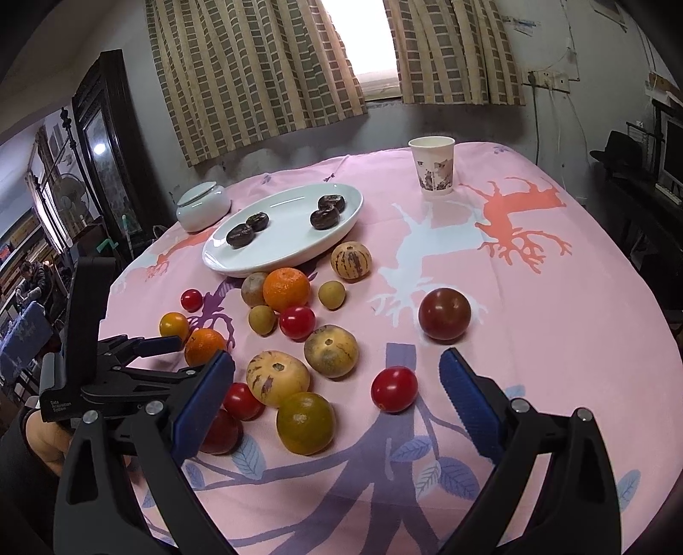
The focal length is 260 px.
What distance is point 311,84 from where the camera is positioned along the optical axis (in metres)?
0.795

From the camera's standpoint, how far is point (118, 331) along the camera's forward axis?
31.5cm

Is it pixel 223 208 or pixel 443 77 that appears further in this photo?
pixel 443 77

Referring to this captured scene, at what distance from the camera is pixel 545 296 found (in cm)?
17.6

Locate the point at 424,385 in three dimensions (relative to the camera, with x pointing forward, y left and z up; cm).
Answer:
(16.8, -6.1, -7.6)

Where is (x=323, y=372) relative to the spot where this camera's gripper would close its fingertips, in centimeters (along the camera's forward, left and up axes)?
(5.1, 1.1, -3.1)

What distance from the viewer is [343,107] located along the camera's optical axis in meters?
0.843

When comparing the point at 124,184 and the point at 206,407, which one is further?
the point at 124,184

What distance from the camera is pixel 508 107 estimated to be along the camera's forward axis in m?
0.713

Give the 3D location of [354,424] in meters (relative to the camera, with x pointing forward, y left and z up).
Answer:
(0.159, -0.011, -0.099)

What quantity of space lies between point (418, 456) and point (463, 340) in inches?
3.73

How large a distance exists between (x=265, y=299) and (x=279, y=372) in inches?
3.94

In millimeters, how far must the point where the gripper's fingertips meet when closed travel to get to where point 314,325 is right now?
104

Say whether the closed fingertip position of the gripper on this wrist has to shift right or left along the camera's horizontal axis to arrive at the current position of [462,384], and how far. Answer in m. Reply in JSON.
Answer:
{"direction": "right", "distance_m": 0.047}

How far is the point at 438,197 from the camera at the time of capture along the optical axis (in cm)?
36.6

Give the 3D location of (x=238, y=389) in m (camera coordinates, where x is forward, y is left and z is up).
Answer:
(0.173, 0.074, -0.083)

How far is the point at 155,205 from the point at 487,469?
1.788 m

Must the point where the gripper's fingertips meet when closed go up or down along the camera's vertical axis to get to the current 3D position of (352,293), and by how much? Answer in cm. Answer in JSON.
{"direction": "up", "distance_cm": 2.2}

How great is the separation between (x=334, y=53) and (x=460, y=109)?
53.2 centimetres

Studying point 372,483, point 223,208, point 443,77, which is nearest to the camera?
point 372,483

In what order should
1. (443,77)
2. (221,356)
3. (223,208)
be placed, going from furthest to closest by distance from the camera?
(443,77), (223,208), (221,356)

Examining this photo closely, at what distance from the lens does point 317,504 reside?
0.386 feet

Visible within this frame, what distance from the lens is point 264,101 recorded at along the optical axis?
836 millimetres

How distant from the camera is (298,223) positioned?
407mm

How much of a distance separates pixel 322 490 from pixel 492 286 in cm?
21.3

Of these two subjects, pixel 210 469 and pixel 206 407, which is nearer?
pixel 206 407

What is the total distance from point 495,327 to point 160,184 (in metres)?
1.803
